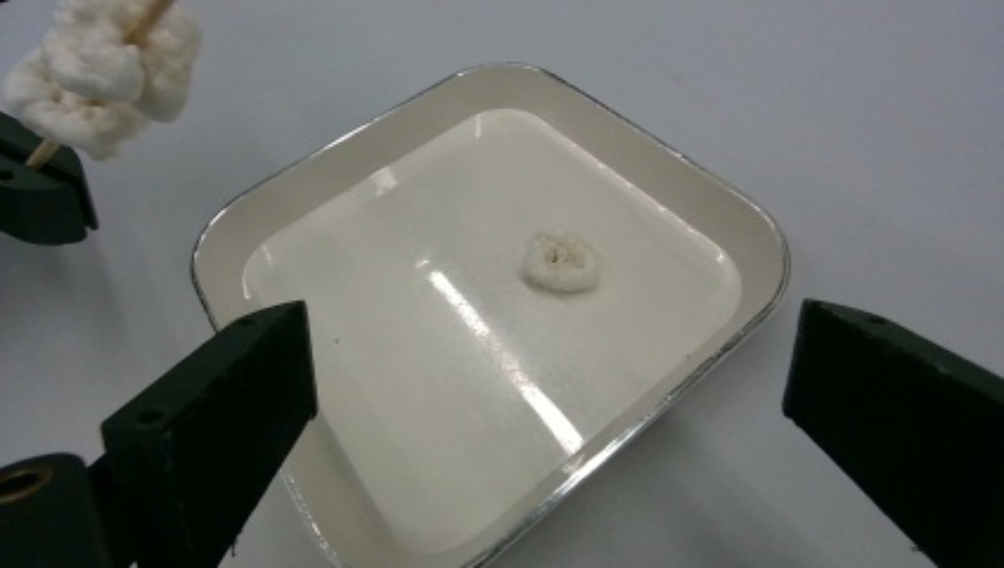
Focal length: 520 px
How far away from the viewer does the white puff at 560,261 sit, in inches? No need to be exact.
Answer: Around 6 inches
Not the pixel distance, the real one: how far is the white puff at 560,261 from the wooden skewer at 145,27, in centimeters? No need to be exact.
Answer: Around 11 centimeters
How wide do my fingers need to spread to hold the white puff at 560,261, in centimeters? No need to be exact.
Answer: Around 2 centimeters
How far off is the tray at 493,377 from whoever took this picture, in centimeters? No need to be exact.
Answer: Around 15 centimeters
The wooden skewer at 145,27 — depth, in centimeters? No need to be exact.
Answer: Around 9 centimeters
